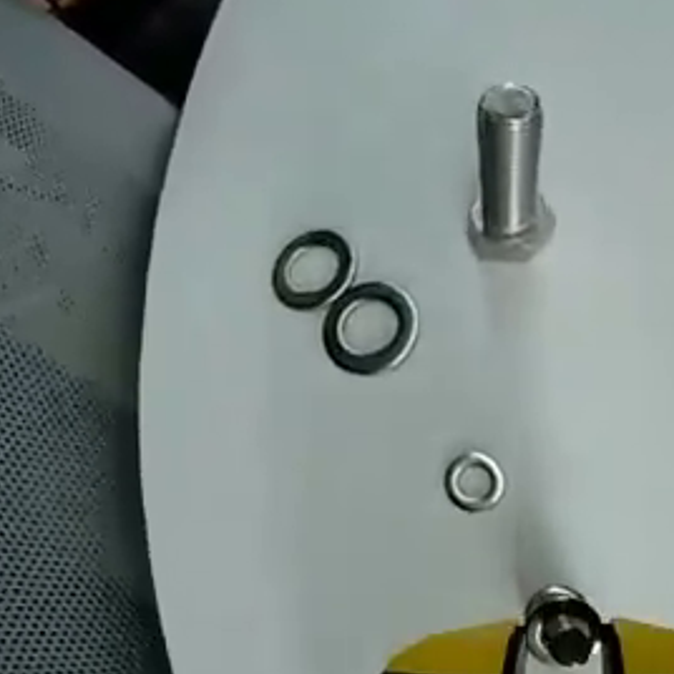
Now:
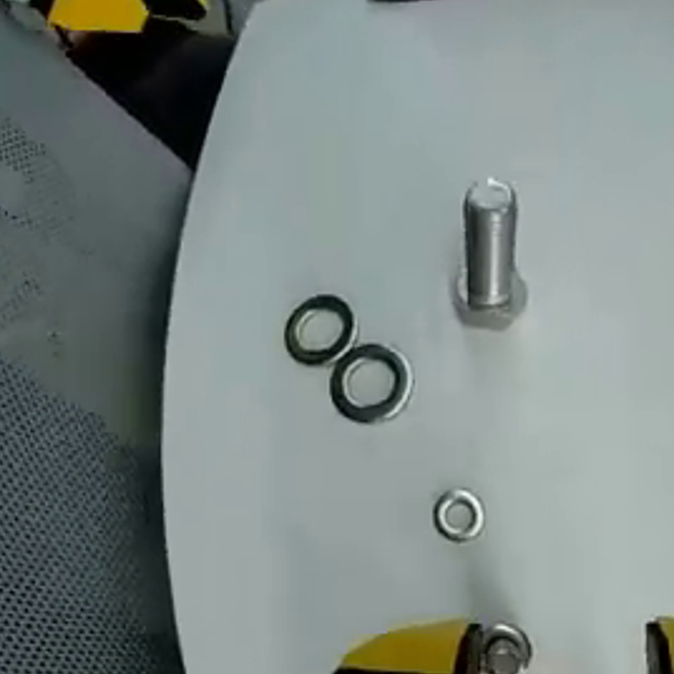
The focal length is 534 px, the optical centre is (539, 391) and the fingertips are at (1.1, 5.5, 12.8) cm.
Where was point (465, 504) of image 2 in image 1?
[483, 468]
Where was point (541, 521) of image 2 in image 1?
[573, 488]
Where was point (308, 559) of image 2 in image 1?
[298, 528]
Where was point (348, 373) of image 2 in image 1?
[344, 317]
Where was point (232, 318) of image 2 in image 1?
[218, 261]
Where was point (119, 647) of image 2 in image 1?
[101, 628]
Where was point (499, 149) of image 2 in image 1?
[512, 67]
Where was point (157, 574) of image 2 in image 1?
[142, 545]
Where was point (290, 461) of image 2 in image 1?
[280, 422]
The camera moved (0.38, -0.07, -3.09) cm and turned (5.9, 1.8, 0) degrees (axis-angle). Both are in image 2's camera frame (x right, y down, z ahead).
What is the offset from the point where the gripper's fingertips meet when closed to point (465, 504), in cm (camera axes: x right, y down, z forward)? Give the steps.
Match in image 1: (483, 468)
Lens distortion: too large to triangulate
Estimated depth ≈ 20.6 cm
Right of the camera = (x - centre x) × depth / focal length = (465 - 539) × 20.6 / 534 = -2.9 cm
Down from the camera = (y - centre y) × depth / focal length = (504 - 391) × 20.6 / 534 = 4.4 cm
From the fingertips = (right, down, depth) - fingertips = (-2.9, 4.4, 20.6) - (1.1, 5.5, 12.8) = (-4.0, -1.1, 7.8) cm
Between the fingers? no
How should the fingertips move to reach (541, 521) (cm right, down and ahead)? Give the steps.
Match in image 1: (573, 488)
Lens distortion: too large to triangulate
Estimated depth ≈ 20.6 cm
Right of the camera = (x - centre x) × depth / focal length = (541 - 539) × 20.6 / 534 = 0.1 cm
Down from the camera = (y - centre y) × depth / focal length = (521 - 391) × 20.6 / 534 = 5.0 cm
From the fingertips = (right, down, depth) - fingertips = (0.1, 5.0, 20.6) - (1.1, 5.5, 12.8) = (-1.0, -0.5, 7.8) cm
Between the fingers? no
